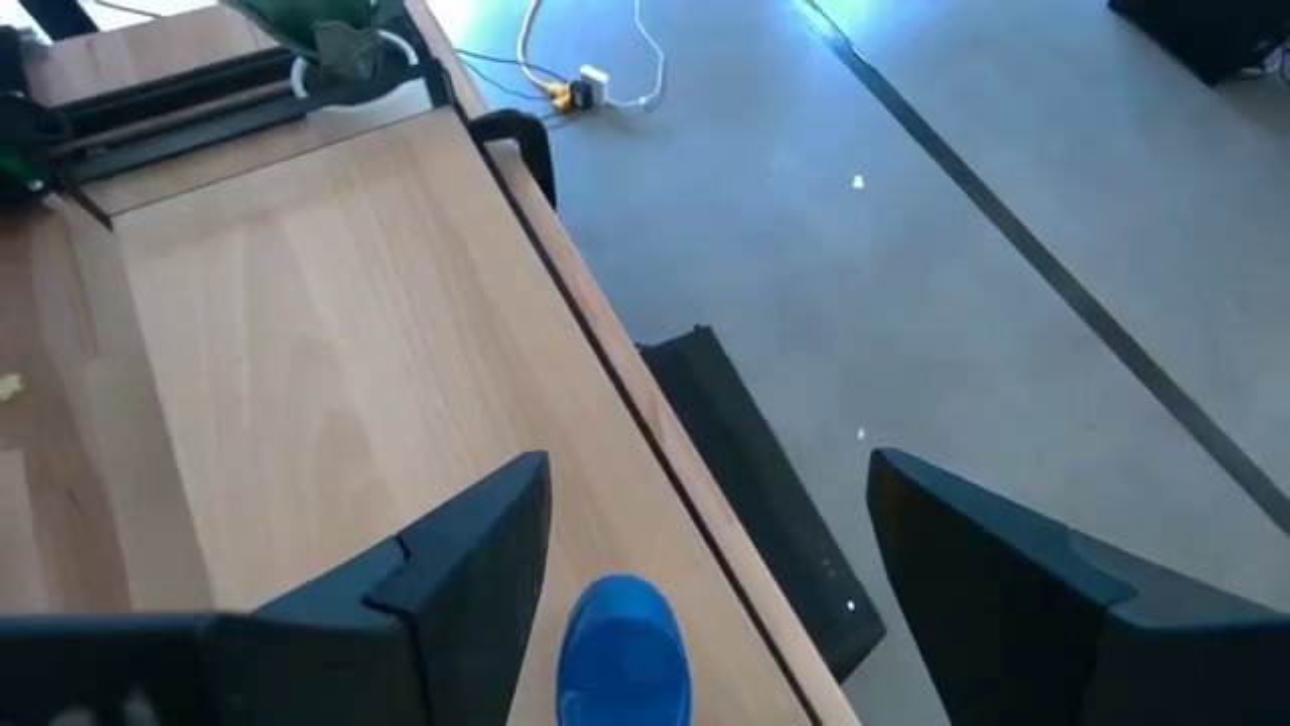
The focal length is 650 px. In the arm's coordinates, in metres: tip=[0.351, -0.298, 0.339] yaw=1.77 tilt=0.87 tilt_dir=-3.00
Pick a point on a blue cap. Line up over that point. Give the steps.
Blue cap: pixel (619, 646)
Where the gripper would land: (667, 597)
Error right in the picture ≈ -0.015 m
Error up in the picture ≈ -0.015 m
Picture right, in the arm's axes = (cos(yaw), sin(yaw)) = (cos(1.77), sin(1.77)) = (-0.198, 0.980)
Picture up, in the arm's axes = (-sin(yaw), cos(yaw)) = (-0.980, -0.198)
Move = error right × picture right + error up × picture up = -0.015 × (-0.198, 0.980) + (-0.015) × (-0.980, -0.198) = (0.018, -0.012) m
New position = tip + move = (0.351, -0.298) + (0.018, -0.012) = (0.369, -0.310) m
Length of the move = √(0.018² + (-0.012)²) = 0.022 m
Lined up before moving (within 0.02 m)? 0.022 ≥ 0.02, so no
